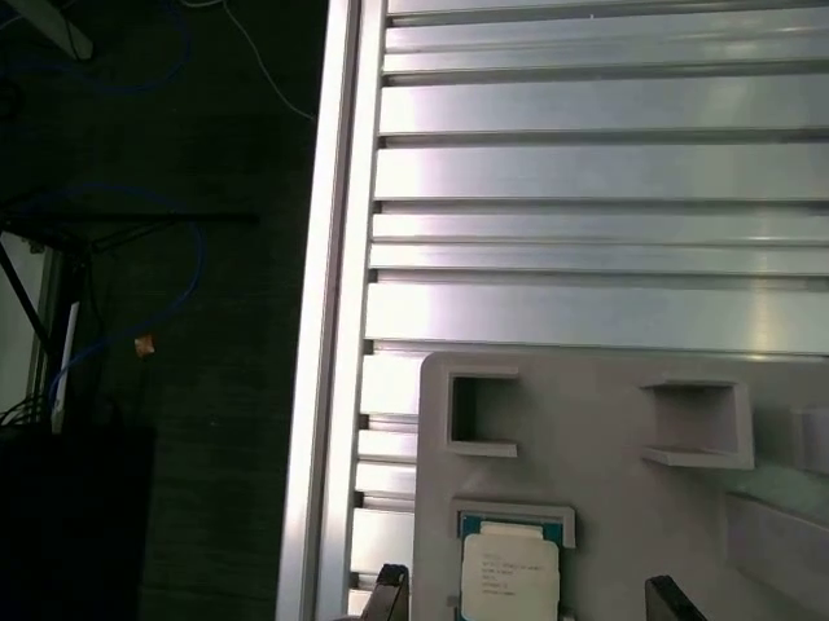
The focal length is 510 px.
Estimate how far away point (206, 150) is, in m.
1.14
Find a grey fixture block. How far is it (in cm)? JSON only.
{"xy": [704, 414], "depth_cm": 22.8}
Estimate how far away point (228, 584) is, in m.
1.01
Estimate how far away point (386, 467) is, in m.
0.26
